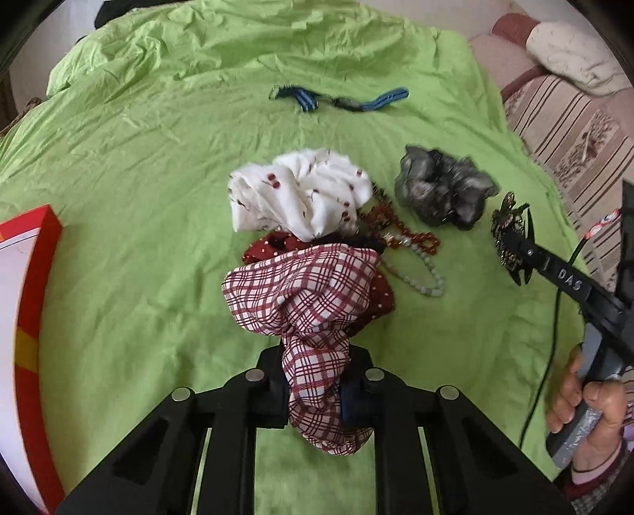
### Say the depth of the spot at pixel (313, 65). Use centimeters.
Around 31.4 cm

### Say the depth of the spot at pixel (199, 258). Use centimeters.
Around 14.7 cm

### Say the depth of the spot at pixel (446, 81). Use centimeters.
Around 30.7 cm

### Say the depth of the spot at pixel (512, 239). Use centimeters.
Around 16.8 cm

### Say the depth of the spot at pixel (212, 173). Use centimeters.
Around 18.6 cm

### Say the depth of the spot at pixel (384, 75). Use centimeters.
Around 34.7 cm

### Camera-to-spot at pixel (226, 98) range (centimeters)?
Around 25.6 cm

